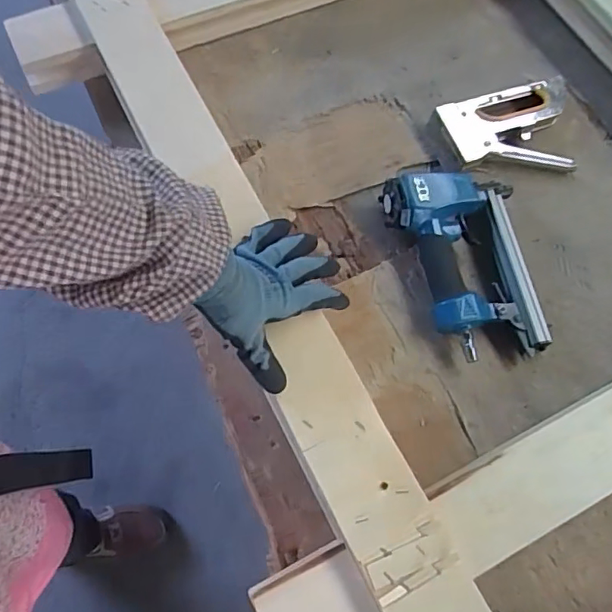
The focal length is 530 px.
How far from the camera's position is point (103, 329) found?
1.139 m

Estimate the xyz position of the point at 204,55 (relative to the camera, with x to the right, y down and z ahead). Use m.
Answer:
(-0.125, -0.307, 0.654)

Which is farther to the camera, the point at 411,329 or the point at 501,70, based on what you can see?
the point at 501,70

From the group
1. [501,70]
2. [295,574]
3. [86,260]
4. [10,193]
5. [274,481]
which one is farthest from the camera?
[501,70]

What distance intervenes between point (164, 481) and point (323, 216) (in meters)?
0.717

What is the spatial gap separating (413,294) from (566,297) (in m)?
0.163

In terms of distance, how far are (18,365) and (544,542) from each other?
3.386ft

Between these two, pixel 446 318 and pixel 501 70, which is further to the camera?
pixel 501 70

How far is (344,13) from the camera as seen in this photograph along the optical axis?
0.709 m

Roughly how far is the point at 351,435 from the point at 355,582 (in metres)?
0.109

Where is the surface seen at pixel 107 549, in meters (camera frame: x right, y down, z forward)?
(-0.355, 0.435, 0.953)

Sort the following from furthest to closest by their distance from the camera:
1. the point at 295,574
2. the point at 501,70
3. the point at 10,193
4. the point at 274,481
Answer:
the point at 501,70
the point at 274,481
the point at 295,574
the point at 10,193

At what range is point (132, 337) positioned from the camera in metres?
1.139

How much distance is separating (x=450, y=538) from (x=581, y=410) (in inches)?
6.67

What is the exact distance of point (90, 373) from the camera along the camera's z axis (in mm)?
1127

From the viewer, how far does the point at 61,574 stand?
0.947 meters

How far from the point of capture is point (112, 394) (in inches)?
44.09

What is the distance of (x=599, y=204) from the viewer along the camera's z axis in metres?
0.607

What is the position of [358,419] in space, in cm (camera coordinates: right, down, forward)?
(4.3, 9.3, 43.7)

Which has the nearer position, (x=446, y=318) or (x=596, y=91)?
(x=446, y=318)

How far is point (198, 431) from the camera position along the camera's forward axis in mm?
1098

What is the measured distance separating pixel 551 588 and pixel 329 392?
0.838 feet

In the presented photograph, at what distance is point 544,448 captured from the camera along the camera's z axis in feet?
1.487
